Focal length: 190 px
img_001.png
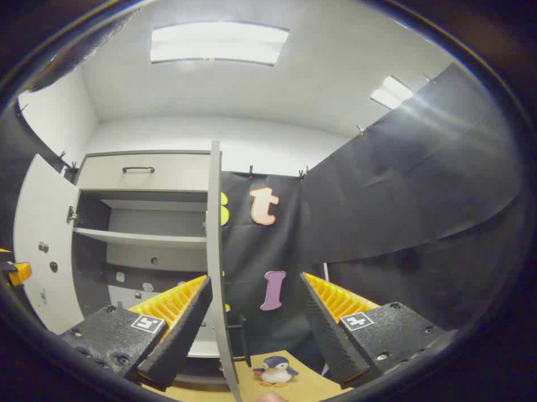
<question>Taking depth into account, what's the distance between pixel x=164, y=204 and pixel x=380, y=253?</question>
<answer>Approximately 91.2 centimetres.</answer>
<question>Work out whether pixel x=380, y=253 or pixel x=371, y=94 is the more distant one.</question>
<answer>Pixel x=371, y=94.</answer>
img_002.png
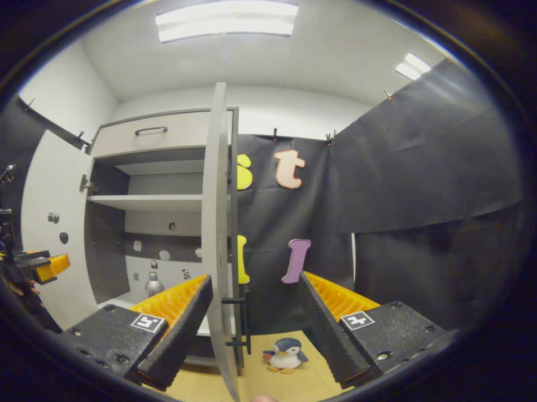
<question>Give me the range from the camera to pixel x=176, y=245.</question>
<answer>Approximately 62.5 centimetres.</answer>
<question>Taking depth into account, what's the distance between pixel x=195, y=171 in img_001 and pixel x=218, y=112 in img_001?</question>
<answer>Approximately 204.5 centimetres.</answer>
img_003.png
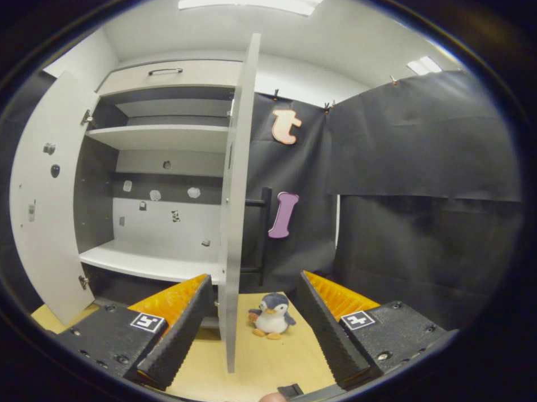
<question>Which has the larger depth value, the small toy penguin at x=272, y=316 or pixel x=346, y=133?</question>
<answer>Pixel x=346, y=133.</answer>
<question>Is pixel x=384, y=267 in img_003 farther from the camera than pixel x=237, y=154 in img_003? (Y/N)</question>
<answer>Y.</answer>
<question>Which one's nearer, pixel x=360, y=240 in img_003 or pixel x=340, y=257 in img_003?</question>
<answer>Pixel x=360, y=240 in img_003.</answer>
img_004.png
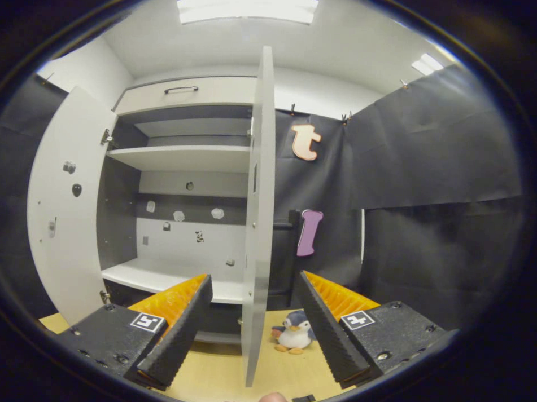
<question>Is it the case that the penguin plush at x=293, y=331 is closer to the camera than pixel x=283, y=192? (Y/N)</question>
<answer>Y.</answer>
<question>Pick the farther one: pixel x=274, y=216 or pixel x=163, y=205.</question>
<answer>Pixel x=274, y=216.</answer>
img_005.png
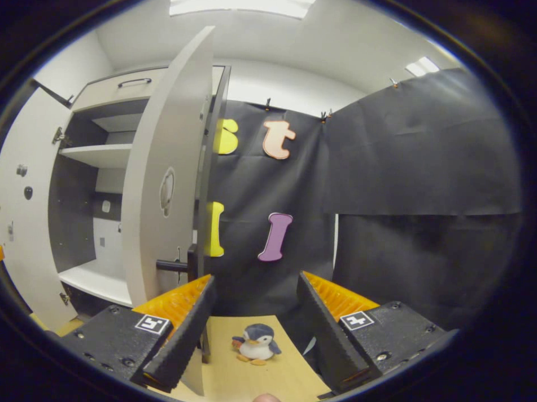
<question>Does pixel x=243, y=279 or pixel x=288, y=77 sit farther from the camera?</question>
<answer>Pixel x=288, y=77.</answer>
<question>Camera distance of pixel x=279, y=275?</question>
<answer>Approximately 95.2 centimetres.</answer>
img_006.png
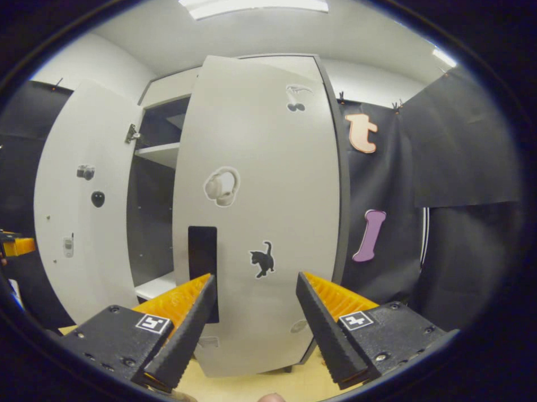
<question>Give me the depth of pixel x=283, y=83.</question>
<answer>Approximately 30.8 centimetres.</answer>
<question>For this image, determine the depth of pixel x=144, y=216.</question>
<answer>Approximately 46.5 centimetres.</answer>
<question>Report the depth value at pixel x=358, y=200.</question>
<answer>Approximately 80.2 centimetres.</answer>
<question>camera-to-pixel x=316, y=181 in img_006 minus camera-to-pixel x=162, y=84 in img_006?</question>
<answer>Approximately -5.2 centimetres.</answer>
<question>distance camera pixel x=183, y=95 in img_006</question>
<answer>Approximately 34.3 centimetres.</answer>
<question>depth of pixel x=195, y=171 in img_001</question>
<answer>Approximately 51.2 centimetres.</answer>
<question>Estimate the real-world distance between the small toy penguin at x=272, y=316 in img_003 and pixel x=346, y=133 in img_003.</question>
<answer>Approximately 110.3 centimetres.</answer>
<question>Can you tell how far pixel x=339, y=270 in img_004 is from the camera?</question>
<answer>Approximately 100.5 centimetres.</answer>
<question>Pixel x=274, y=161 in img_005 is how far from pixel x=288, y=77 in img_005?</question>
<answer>Approximately 137.9 centimetres.</answer>
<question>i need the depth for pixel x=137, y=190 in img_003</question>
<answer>Approximately 57.2 centimetres.</answer>
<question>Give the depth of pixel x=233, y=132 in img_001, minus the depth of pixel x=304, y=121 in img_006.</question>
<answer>179.4 centimetres.</answer>
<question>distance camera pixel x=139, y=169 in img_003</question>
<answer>Approximately 56.5 centimetres.</answer>
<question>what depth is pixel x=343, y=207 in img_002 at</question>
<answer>Approximately 98.1 centimetres.</answer>
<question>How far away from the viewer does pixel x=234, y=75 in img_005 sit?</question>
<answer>Approximately 129.4 centimetres.</answer>
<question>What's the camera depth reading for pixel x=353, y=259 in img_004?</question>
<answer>Approximately 100.5 centimetres.</answer>
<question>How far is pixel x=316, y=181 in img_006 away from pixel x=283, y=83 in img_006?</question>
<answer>Approximately 25.8 centimetres.</answer>
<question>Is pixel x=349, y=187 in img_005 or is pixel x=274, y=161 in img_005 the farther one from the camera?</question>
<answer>Pixel x=274, y=161 in img_005.</answer>
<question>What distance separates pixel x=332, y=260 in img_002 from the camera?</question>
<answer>Approximately 98.4 centimetres.</answer>
